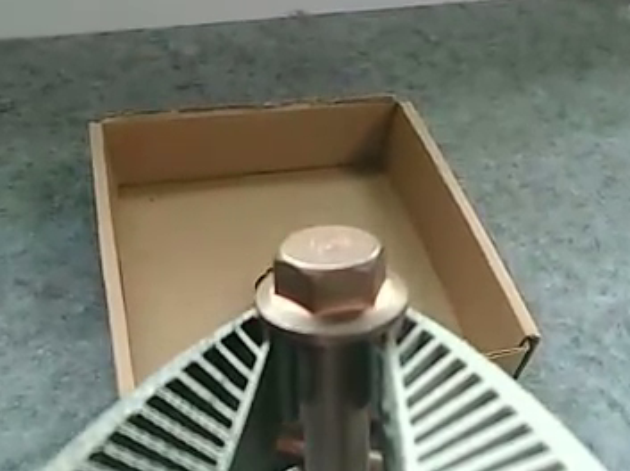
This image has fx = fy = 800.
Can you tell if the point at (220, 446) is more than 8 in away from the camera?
No.
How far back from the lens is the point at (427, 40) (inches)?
21.3 in.
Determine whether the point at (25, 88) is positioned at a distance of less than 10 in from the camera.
No.
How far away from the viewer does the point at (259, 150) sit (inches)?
15.8 in.
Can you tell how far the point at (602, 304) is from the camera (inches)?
14.5 in.
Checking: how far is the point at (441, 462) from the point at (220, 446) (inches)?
1.2 in.
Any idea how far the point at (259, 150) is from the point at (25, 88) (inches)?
5.9 in.
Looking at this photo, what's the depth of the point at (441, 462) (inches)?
3.4 in.
